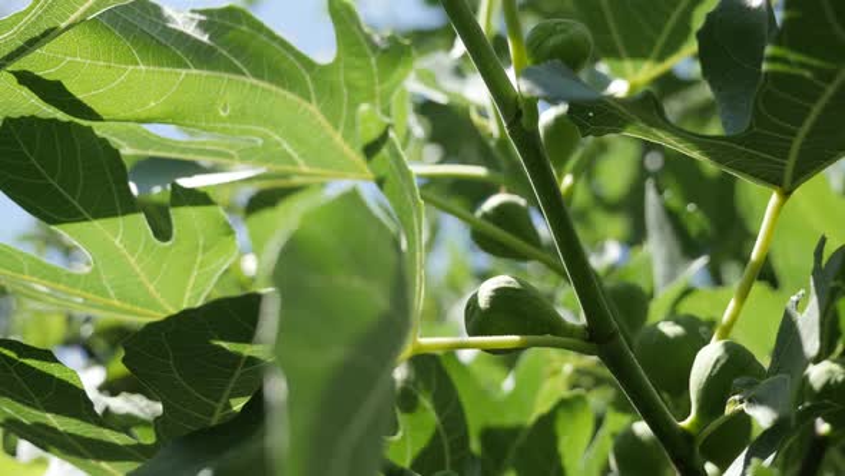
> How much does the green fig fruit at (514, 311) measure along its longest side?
47mm.
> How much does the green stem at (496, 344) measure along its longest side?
75mm.
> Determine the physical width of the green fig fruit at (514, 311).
30mm.
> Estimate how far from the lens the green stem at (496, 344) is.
663mm.
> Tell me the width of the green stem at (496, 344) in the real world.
5mm.
